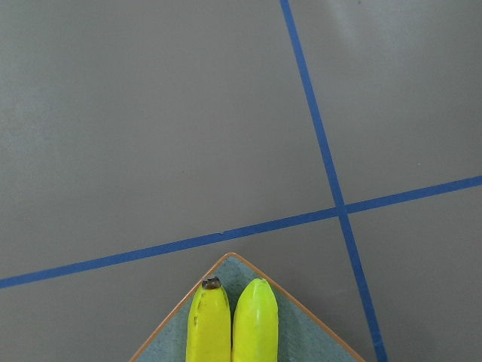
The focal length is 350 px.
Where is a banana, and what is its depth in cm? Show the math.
Location: (254, 324)
Edges: (233, 320), (277, 320)
Span in pixels = 277 − 233 = 44 px
Real span ≈ 3.8 cm
Distance from the camera = focal length × real span / span in pixels = 350 × 3.8 / 44 = 30.2 cm
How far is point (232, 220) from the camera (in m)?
0.393
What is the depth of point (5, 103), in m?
0.444
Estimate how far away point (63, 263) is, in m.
0.395
